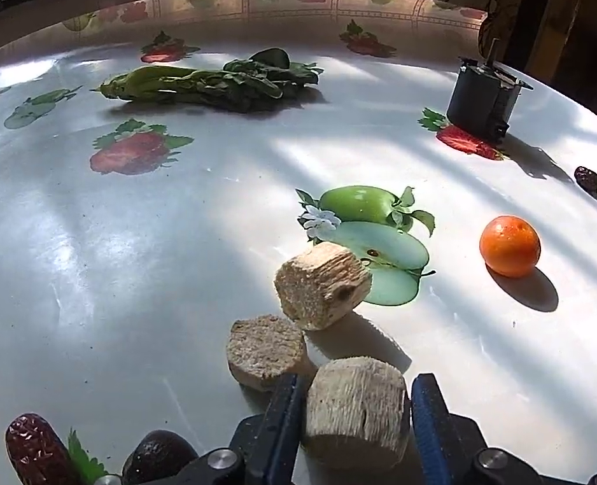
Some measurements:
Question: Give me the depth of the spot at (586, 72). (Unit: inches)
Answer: 39 in

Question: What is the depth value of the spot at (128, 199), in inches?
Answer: 8 in

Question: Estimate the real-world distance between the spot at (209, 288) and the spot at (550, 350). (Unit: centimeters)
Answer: 16 cm

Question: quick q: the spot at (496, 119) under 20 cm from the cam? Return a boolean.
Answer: False

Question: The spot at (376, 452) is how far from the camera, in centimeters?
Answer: 10 cm

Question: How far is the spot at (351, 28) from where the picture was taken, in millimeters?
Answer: 495 mm

